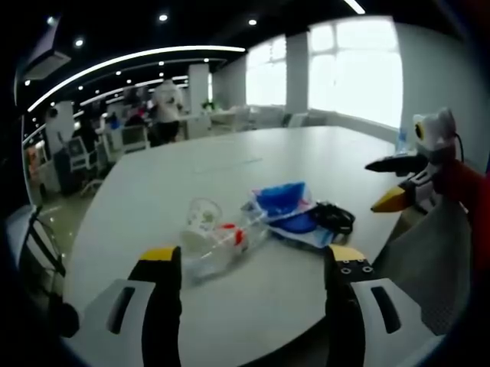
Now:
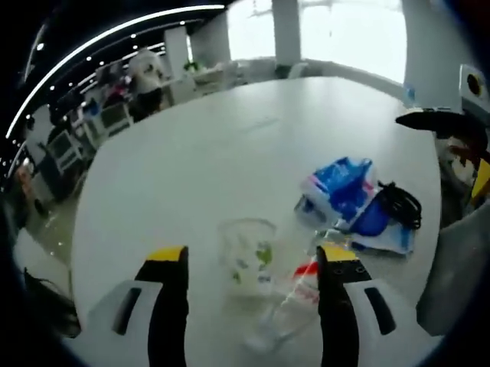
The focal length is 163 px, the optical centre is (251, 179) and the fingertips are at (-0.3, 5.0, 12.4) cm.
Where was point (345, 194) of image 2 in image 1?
[274, 202]
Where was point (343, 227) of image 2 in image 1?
[264, 220]
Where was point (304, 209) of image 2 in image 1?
[247, 209]
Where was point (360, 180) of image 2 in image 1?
[295, 197]
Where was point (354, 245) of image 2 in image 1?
[274, 234]
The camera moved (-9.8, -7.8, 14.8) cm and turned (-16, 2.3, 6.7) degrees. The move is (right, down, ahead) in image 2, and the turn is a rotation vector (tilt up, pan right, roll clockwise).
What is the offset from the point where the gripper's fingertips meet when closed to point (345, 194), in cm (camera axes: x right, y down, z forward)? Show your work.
In image 1: (274, 202)
Lens distortion: too large to triangulate
Estimated depth ≈ 20.7 cm
Right of the camera ≈ 13.6 cm
Down from the camera ≈ 2.2 cm
Offset = (right, down, depth) − fingertips = (13.6, 2.2, 20.7) − (-0.3, 5.0, 12.4) = (13.9, -2.8, 8.3) cm
Between the fingers? no
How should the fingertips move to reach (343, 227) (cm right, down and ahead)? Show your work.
In image 1: (264, 220)
Lens distortion: too large to triangulate
Estimated depth ≈ 18.5 cm
Right of the camera ≈ 12.2 cm
Down from the camera ≈ 6.4 cm
Offset = (right, down, depth) − fingertips = (12.2, 6.4, 18.5) − (-0.3, 5.0, 12.4) = (12.5, 1.4, 6.1) cm
Between the fingers? no
